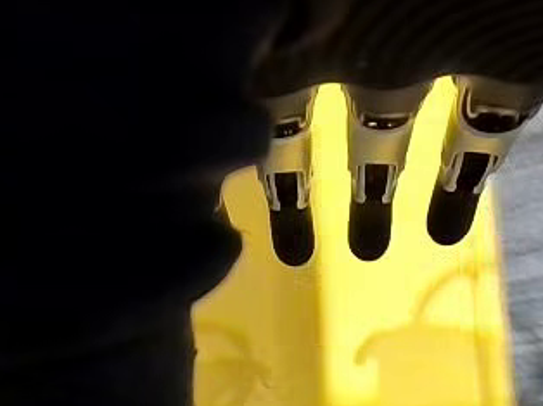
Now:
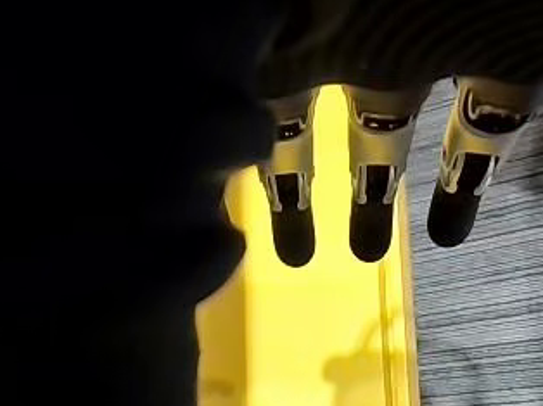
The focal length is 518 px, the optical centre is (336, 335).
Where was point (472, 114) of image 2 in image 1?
on the gripper
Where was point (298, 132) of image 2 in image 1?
on the gripper
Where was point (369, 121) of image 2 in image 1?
on the gripper
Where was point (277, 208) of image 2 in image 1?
on the gripper
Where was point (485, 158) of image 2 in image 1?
on the gripper
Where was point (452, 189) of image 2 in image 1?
on the gripper
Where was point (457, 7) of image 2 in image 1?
on the gripper
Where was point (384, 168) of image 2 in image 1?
on the gripper
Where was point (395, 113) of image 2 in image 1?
on the gripper
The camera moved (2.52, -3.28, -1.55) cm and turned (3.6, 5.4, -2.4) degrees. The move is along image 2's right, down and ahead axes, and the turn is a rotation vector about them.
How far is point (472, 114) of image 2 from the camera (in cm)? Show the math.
Same point in image 1: it moves with the camera, so can't triangulate
Depth by eye ≈ 10.6 cm
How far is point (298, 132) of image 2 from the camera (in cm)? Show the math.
Same point in image 1: it moves with the camera, so can't triangulate
Depth by eye ≈ 12.5 cm
